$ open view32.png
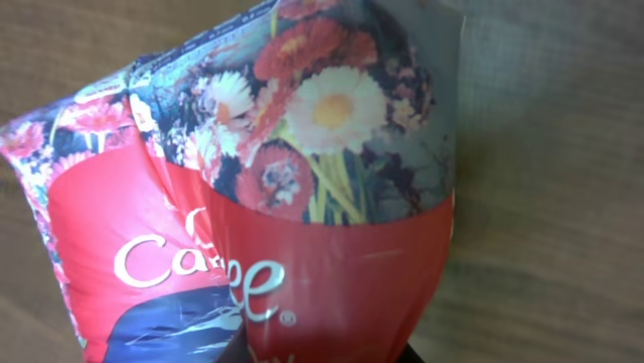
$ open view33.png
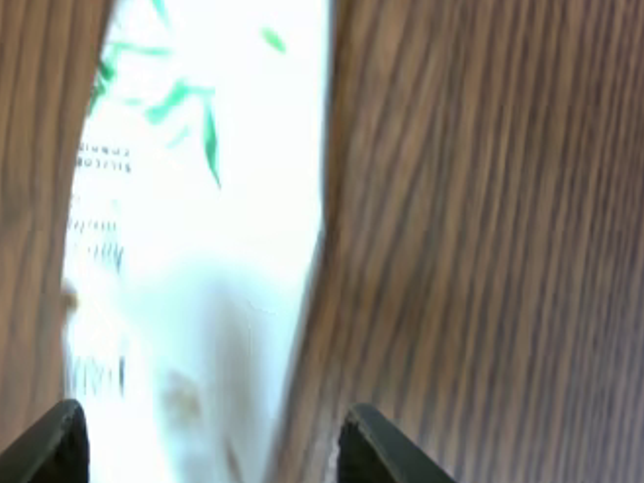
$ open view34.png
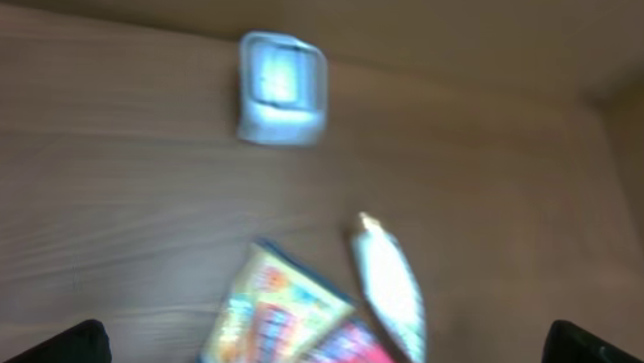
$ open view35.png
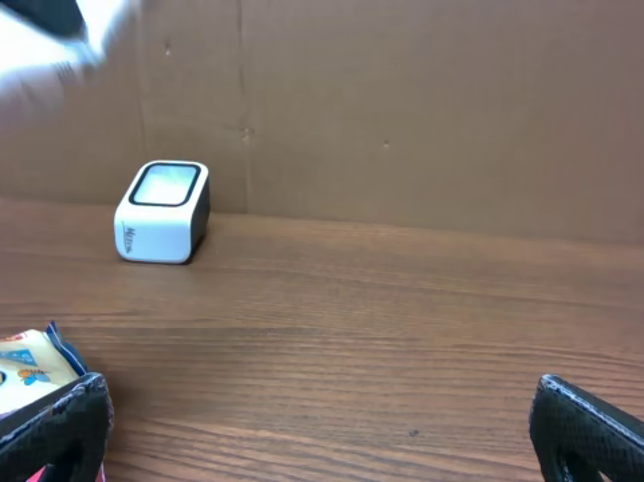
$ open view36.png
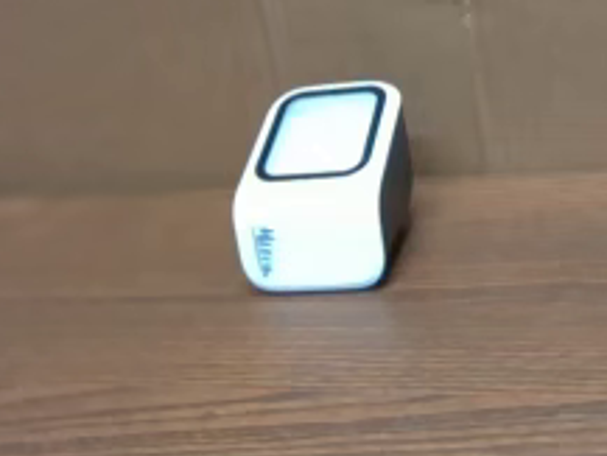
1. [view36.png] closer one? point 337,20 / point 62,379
Point 62,379
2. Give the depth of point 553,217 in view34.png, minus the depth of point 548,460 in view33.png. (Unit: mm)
612 mm
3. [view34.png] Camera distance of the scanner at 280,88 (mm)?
About 538 mm
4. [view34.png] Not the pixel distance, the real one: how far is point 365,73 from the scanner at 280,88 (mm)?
About 221 mm
